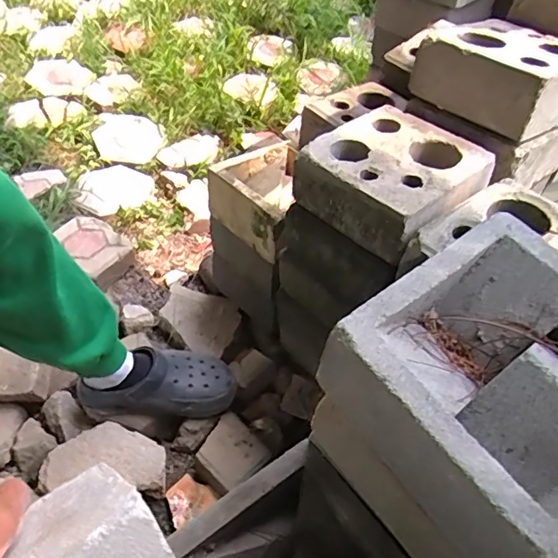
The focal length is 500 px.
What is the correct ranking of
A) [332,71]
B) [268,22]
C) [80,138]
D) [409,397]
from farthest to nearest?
[268,22] → [332,71] → [80,138] → [409,397]

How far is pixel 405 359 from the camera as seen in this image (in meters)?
0.344

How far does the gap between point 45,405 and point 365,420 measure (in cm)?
74.2

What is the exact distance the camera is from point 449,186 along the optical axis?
2.050 feet

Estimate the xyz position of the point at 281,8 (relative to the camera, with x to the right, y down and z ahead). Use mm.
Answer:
(8, -978, 1805)

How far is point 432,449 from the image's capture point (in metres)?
0.318

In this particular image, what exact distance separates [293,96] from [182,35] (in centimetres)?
44.1

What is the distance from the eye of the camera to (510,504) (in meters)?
0.293

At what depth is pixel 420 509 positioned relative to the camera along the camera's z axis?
37.9 centimetres

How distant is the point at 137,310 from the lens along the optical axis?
3.432 feet

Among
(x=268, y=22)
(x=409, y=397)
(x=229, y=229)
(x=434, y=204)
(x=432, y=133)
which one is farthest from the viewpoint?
(x=268, y=22)

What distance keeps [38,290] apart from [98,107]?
3.576ft

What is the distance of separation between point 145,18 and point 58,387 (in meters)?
1.398

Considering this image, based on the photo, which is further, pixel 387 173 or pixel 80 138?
pixel 80 138

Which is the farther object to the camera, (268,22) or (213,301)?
(268,22)

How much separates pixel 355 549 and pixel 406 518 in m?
0.080

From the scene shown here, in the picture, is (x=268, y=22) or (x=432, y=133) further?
(x=268, y=22)

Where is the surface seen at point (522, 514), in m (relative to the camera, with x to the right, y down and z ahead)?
(0.142, 0.137, 0.290)

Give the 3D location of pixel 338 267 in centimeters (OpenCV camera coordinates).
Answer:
(8.6, -1.7, 72.2)

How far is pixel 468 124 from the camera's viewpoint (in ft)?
2.357

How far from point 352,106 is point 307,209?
0.321 m

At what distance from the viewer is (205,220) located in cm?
124.7

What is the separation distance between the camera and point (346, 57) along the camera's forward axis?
172.5 centimetres
